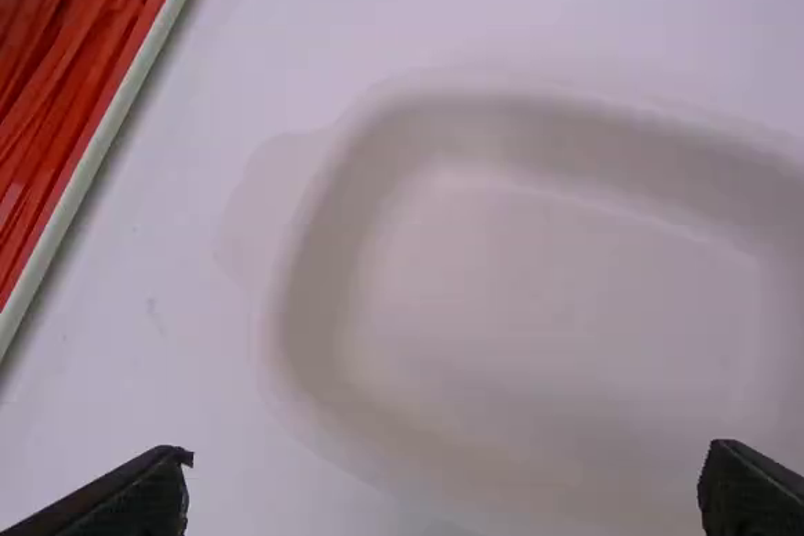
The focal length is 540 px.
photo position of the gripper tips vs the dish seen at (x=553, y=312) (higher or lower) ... lower
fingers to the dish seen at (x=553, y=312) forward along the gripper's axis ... 10.6 cm
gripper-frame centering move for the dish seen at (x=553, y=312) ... 4.0 cm to the right / 2.8 cm down
